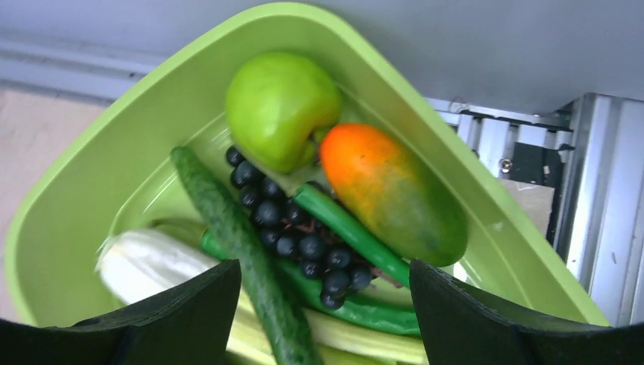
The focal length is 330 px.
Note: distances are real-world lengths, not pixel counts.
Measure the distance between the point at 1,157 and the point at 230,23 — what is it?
0.277m

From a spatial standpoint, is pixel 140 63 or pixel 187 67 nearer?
pixel 187 67

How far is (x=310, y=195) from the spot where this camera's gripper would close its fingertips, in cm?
6.6

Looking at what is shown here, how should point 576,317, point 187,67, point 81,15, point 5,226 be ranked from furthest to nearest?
1. point 5,226
2. point 81,15
3. point 187,67
4. point 576,317

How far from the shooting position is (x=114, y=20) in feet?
0.905

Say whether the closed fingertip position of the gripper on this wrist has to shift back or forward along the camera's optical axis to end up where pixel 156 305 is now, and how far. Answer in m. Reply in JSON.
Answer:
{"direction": "back", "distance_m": 0.060}

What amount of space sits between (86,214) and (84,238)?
0.019m

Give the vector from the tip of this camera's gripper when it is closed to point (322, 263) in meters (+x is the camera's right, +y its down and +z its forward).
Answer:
(-0.001, 0.016, 0.076)

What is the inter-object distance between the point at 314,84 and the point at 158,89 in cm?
9.8

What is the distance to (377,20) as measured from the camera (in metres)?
0.206

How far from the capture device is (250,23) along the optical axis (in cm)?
19.8

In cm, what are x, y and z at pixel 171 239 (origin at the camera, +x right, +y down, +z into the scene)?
(-11.9, 4.1, 25.0)

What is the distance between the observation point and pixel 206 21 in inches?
9.73

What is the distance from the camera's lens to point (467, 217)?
221mm

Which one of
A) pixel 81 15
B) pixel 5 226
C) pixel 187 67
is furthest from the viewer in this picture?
pixel 5 226

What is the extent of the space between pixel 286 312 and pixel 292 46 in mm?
174

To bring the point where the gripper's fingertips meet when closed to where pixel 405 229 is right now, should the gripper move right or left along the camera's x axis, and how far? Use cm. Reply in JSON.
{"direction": "right", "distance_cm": 4.8}

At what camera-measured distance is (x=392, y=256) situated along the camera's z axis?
0.213 metres

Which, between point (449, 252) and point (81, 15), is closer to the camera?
point (449, 252)

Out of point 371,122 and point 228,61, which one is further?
point 371,122

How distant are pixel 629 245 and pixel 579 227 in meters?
0.034

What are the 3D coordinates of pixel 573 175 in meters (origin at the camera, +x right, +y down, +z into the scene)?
(0.190, -0.009, 0.251)

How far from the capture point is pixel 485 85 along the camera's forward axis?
0.259 metres

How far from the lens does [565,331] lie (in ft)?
0.192

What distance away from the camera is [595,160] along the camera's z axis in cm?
24.3

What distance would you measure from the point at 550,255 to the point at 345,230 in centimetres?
11.2

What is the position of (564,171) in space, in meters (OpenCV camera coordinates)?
(0.188, -0.012, 0.259)
